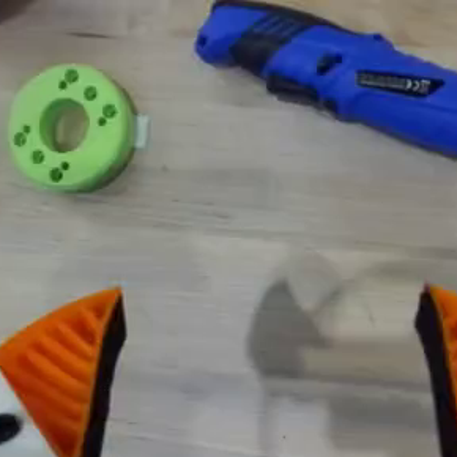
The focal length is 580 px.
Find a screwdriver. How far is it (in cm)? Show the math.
Pixel: (364, 82)
Edge pixels: (362, 122), (390, 41)
Size in the image = sqrt((390 - 362)**2 + (122 - 41)**2) = 86 px
Real size ~ 5.1 cm
Depth = focal length * real size / size in the image = 580 * 5.1 / 86 = 34.4 cm
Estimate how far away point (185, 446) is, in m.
0.401
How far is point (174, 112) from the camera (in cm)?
40.8
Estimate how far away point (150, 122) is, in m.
0.410
